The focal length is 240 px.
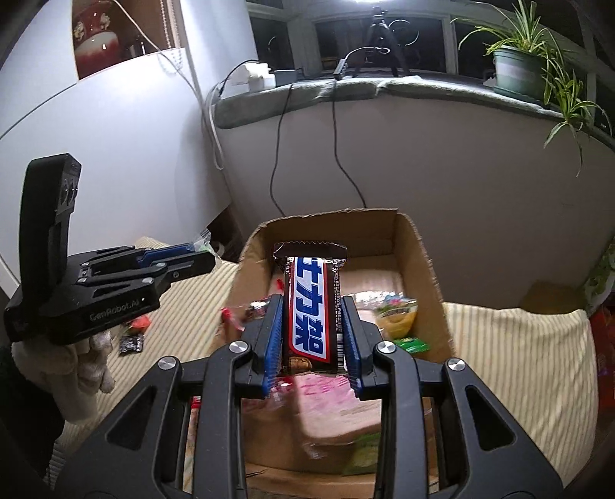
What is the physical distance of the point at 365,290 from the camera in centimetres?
24.2

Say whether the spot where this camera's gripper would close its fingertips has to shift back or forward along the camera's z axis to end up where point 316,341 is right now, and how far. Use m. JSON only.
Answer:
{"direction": "back", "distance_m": 0.033}

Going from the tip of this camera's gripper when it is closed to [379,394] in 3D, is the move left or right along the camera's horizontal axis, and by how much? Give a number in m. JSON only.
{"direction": "right", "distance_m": 0.023}

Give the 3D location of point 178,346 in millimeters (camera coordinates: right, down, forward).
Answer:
(-152, 121, 226)

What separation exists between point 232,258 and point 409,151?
0.650 m

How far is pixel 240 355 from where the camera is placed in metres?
0.073

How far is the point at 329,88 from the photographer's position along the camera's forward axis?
0.379 m

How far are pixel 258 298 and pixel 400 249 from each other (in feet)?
0.540

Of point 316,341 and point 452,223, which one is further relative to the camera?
point 452,223

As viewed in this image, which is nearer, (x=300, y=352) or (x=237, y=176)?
(x=300, y=352)

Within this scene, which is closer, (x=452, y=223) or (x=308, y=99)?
(x=308, y=99)

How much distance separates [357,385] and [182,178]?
617 millimetres

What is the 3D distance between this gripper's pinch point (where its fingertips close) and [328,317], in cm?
2.7

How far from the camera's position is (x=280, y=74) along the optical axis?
444 mm

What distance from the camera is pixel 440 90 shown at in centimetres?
30.0

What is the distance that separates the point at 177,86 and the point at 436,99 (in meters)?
0.582

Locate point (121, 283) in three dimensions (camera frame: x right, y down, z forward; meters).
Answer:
(-0.110, 0.024, 0.105)

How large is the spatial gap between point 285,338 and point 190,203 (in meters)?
0.588

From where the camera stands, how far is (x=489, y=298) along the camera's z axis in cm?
53.4

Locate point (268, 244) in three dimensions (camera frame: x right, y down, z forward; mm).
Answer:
(-49, 3, 279)

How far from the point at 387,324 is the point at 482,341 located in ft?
0.347

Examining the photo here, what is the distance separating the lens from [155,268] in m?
0.129

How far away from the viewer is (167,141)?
0.463 m

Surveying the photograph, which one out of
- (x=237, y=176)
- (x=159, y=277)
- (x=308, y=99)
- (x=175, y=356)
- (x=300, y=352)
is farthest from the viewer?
(x=237, y=176)

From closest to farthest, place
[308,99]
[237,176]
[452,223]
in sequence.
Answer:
1. [308,99]
2. [452,223]
3. [237,176]

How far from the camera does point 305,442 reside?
116 millimetres

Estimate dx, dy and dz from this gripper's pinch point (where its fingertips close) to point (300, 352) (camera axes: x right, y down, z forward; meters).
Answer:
(-0.005, 0.010, -0.036)
